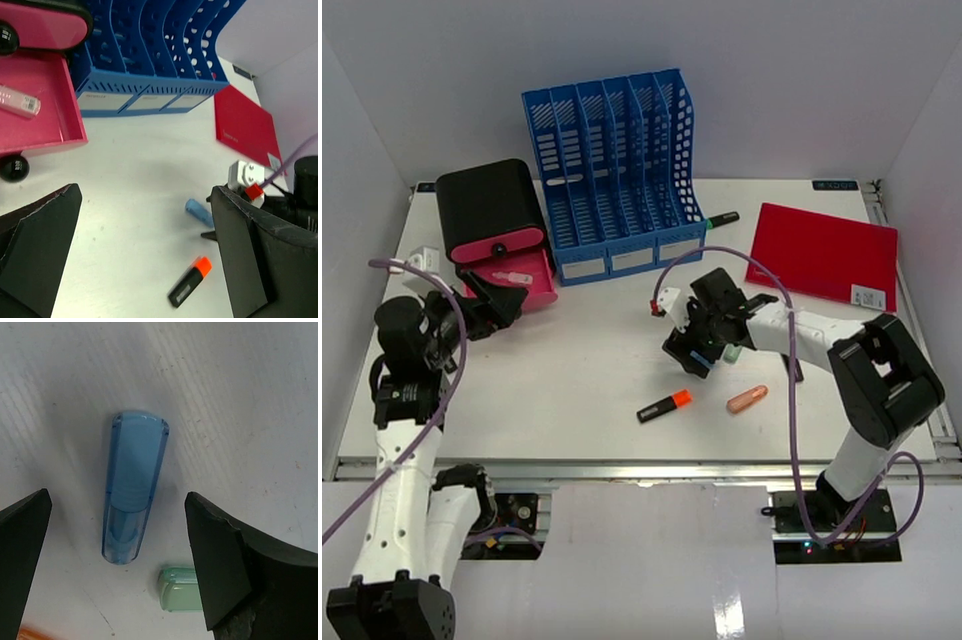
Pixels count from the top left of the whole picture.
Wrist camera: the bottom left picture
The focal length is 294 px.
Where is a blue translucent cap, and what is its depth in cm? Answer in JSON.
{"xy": [132, 468], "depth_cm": 14.2}
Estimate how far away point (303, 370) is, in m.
0.14
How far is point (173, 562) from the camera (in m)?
0.18
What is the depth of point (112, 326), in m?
0.13
